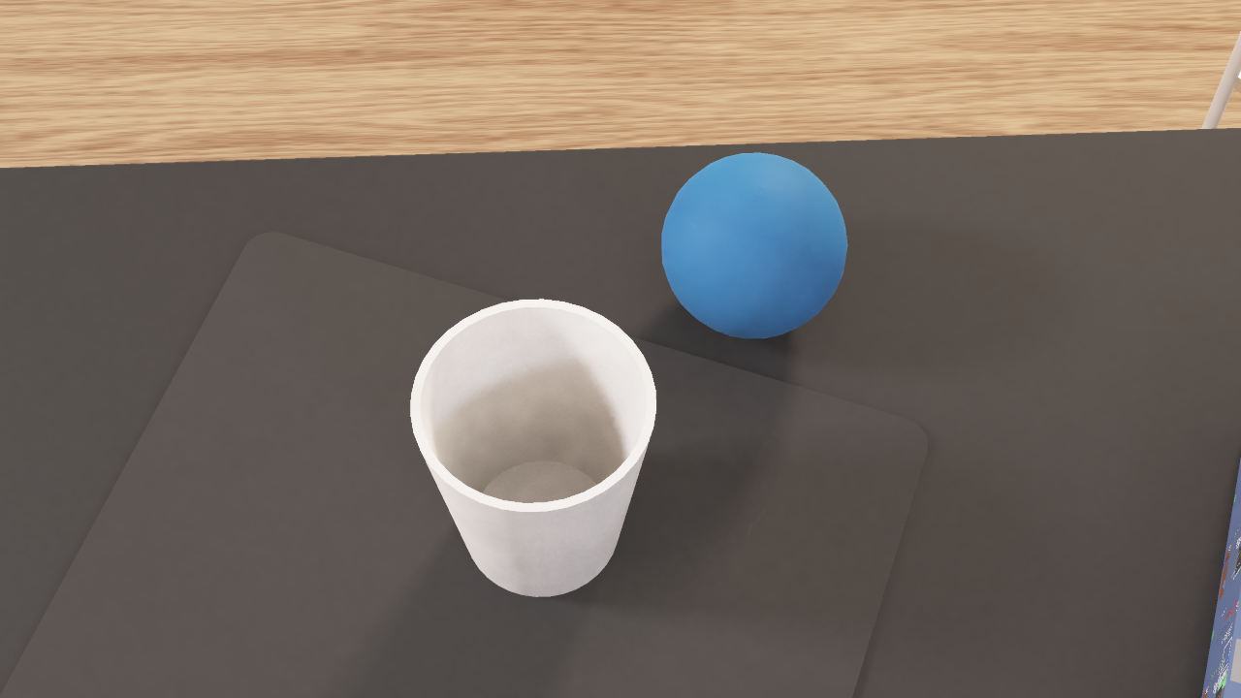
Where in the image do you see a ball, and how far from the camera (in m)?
(753, 245), 0.680 m

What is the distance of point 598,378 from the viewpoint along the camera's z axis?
651 millimetres

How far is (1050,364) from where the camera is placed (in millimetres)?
726

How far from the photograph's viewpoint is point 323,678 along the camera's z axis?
2.162ft

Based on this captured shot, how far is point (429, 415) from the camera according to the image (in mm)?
627

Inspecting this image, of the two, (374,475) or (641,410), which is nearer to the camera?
(641,410)

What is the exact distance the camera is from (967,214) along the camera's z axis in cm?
76.1

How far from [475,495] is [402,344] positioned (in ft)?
0.465

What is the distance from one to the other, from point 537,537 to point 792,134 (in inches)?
48.91

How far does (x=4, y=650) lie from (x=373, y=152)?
1175mm

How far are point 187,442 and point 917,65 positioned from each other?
127.1 cm

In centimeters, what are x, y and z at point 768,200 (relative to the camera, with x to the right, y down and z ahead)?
(5.1, -5.1, 68.3)

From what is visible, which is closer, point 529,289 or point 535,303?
point 535,303

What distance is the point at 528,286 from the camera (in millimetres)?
744

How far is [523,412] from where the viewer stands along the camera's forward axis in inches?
26.58

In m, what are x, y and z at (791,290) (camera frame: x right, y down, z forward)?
(0.059, -0.020, 0.686)

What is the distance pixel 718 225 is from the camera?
0.683m
